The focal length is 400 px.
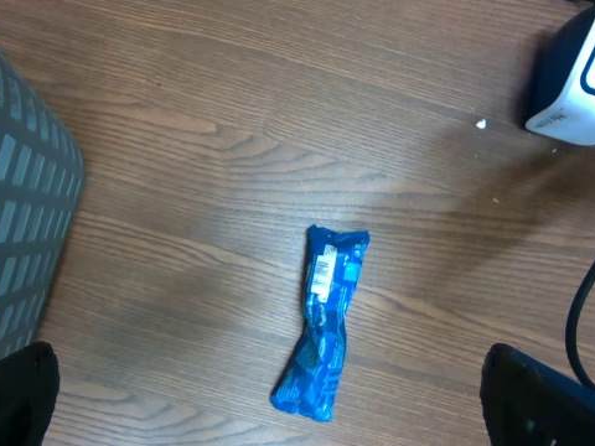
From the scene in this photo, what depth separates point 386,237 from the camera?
0.434 metres

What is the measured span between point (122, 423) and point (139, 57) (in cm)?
36.9

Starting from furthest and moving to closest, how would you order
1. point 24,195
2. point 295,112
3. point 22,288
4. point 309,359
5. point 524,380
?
point 295,112, point 309,359, point 22,288, point 24,195, point 524,380

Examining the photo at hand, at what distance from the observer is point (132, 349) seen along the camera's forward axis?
386 millimetres

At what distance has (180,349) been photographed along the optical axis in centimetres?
39.4

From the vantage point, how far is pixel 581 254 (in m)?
0.469

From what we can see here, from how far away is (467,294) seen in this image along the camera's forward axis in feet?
1.461

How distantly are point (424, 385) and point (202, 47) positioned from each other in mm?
424

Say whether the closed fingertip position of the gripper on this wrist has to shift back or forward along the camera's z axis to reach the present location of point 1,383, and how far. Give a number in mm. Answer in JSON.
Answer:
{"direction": "back", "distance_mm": 22}

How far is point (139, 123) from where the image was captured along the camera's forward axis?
398 millimetres

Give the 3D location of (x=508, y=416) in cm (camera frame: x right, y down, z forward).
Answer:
(4.3, 3.9, 8.5)

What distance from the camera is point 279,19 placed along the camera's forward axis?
428mm

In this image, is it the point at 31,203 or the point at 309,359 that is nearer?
the point at 31,203

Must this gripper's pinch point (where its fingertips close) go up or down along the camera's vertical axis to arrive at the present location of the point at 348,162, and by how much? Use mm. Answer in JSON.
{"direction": "up", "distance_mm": 98}

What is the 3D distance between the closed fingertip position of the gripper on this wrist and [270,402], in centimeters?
33.6

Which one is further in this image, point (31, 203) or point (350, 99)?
point (350, 99)

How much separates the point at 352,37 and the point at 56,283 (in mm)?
399

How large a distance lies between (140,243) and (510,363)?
369mm

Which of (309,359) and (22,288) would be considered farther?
(309,359)

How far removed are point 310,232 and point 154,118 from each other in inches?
7.77

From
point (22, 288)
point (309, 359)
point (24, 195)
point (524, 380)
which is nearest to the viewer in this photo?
point (524, 380)

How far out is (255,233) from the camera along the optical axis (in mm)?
412

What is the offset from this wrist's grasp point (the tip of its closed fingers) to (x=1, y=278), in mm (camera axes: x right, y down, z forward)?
(-184, 2, 151)

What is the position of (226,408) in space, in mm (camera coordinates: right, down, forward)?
(-72, 186, 398)

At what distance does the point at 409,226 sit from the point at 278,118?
18.0 cm

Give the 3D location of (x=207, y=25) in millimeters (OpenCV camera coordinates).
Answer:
(-95, -207, 415)

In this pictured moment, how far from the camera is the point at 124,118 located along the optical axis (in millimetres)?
396
